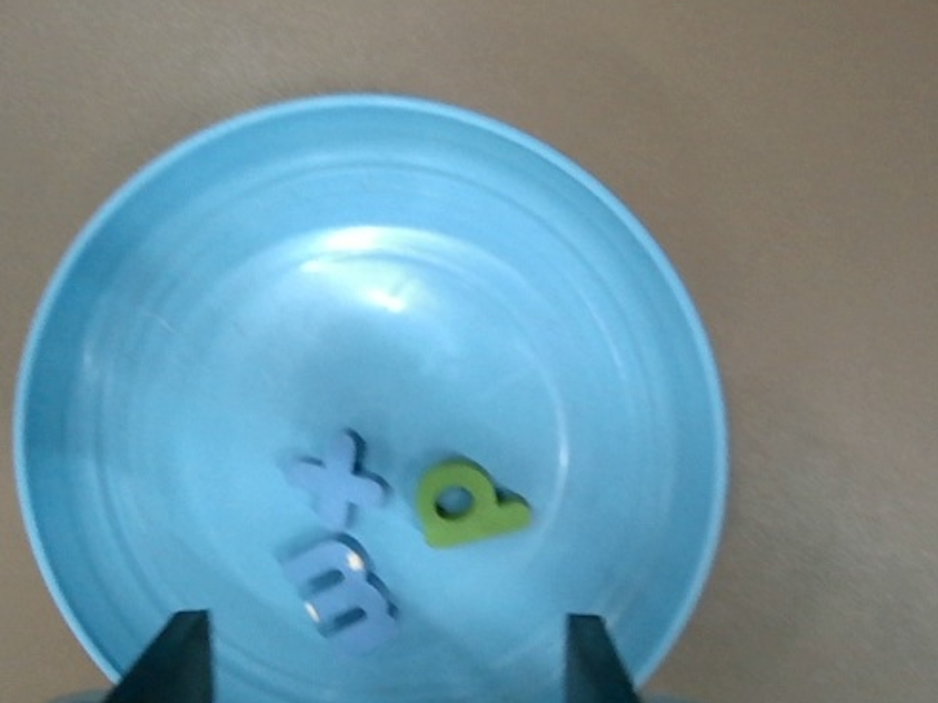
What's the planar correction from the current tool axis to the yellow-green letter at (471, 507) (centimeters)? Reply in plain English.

The gripper should go 2cm right and 2cm up.

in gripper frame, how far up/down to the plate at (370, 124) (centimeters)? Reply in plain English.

It's 13cm up in the gripper's frame.

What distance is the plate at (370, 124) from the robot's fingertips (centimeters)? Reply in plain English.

About 14cm.

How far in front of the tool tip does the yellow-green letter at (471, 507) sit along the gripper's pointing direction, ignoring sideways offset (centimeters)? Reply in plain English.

Approx. 6cm.

